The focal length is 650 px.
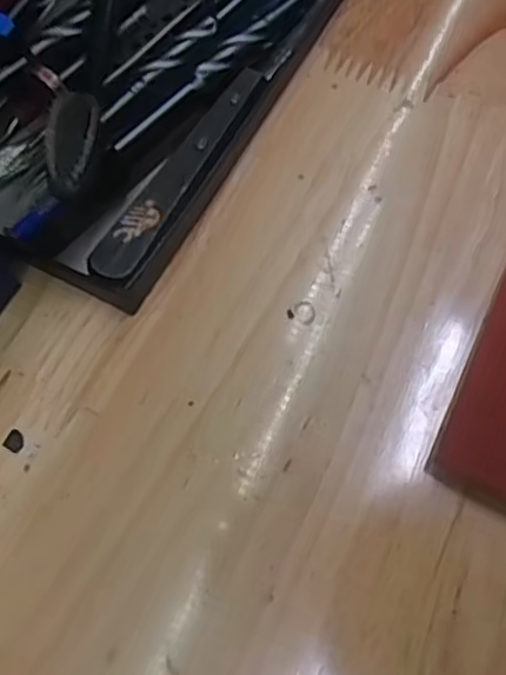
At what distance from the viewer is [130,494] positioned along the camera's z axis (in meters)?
0.172

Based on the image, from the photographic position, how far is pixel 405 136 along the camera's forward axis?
8.45 inches

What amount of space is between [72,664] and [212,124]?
152 millimetres

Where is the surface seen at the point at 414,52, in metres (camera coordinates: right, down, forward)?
(0.057, -0.100, 0.226)

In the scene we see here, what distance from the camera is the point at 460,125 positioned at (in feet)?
0.704

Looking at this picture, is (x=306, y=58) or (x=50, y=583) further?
(x=306, y=58)

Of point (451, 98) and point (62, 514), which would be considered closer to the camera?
point (62, 514)

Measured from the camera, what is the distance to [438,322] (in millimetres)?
188

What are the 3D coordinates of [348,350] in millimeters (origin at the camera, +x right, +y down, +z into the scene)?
(27, 4, 185)

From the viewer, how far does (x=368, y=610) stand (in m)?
0.160

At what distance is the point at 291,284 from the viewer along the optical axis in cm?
19.4

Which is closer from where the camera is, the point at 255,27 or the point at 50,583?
the point at 50,583

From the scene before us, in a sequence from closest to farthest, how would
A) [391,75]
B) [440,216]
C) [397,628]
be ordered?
[397,628] < [440,216] < [391,75]

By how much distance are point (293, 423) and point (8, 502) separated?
7.7 centimetres

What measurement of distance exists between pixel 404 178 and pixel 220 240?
6.3cm

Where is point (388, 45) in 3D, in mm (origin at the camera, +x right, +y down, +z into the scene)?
(49, -104, 229)

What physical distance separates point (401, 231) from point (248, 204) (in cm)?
4.8

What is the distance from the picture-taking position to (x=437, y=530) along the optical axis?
0.166 meters

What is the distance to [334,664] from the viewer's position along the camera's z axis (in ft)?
0.510

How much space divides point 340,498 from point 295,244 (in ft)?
0.248

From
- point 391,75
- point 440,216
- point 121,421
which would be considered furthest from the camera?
point 391,75

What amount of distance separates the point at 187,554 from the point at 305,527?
0.030 m

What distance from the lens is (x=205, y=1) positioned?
0.726 ft
